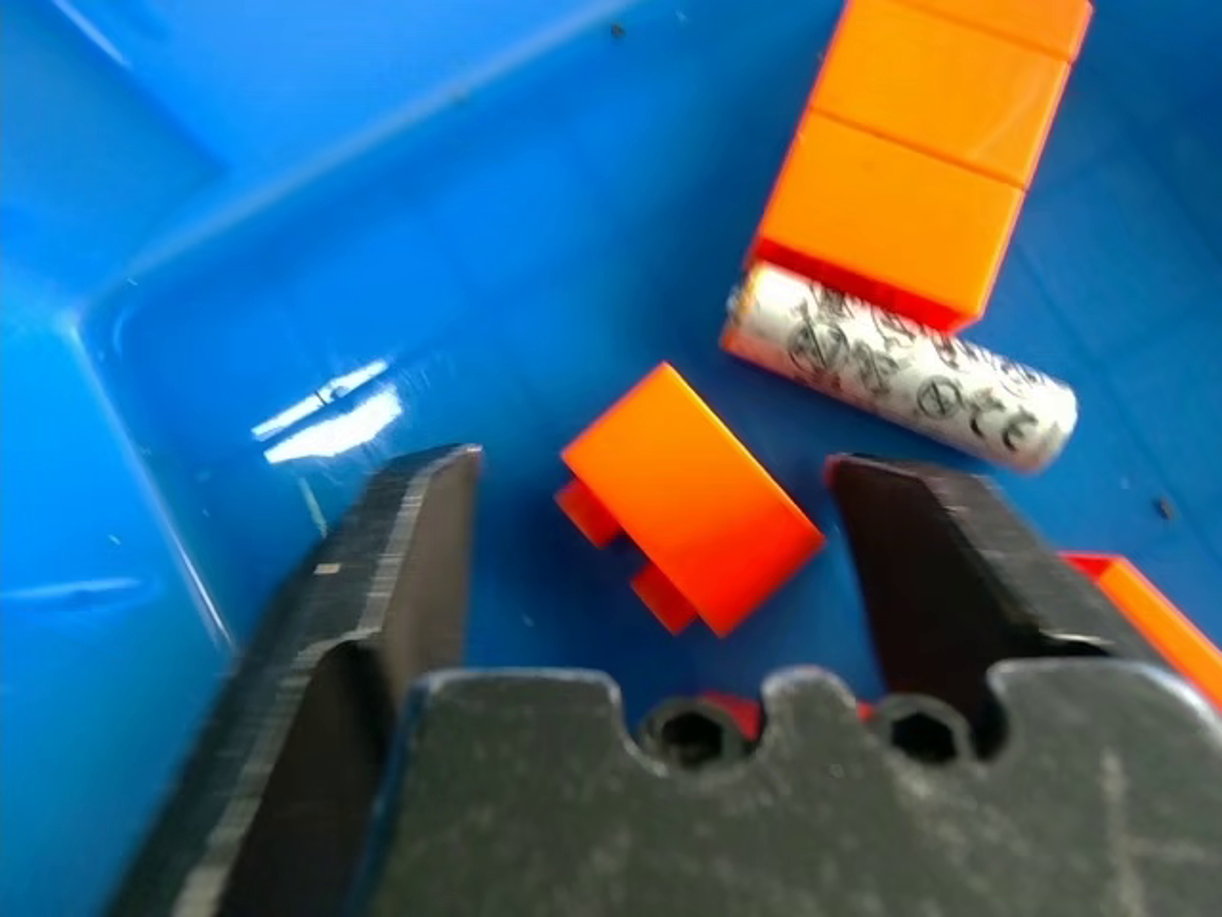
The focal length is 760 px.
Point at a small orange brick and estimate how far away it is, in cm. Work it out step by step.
Pixel: (688, 499)
Endpoints: (599, 418), (762, 600)
Size in the image = sqrt((762 - 599)**2 + (600 - 418)**2) = 244 px
Real size ~ 3.1 cm
Distance from the camera = focal length * real size / size in the image = 760 * 3.1 / 244 = 9.7 cm
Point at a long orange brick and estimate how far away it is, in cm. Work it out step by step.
Pixel: (917, 165)
Endpoints: (775, 182), (999, 264)
Size in the image = sqrt((999 - 775)**2 + (264 - 182)**2) = 239 px
Real size ~ 3.1 cm
Distance from the camera = focal length * real size / size in the image = 760 * 3.1 / 239 = 9.9 cm
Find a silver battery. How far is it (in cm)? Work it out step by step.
Pixel: (909, 375)
Endpoints: (729, 298), (1066, 438)
Size in the image = sqrt((1066 - 729)**2 + (438 - 298)**2) = 365 px
Real size ~ 4.8 cm
Distance from the camera = focal length * real size / size in the image = 760 * 4.8 / 365 = 10.0 cm
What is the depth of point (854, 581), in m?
0.11
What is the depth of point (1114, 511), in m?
0.11
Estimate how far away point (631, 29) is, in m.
0.12
